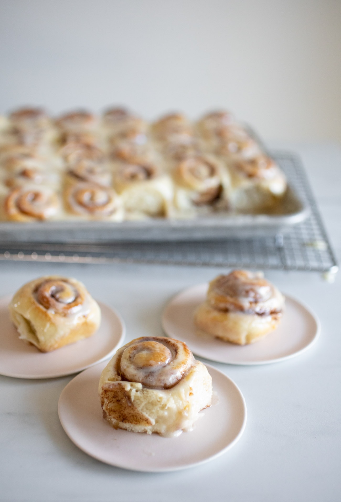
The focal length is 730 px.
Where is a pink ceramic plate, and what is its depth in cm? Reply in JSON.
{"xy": [152, 445], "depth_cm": 59.2}
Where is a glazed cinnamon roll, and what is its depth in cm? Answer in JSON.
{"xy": [154, 387], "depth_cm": 59.9}
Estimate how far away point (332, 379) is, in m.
0.70
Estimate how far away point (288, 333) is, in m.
0.74
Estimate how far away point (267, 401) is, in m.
0.66
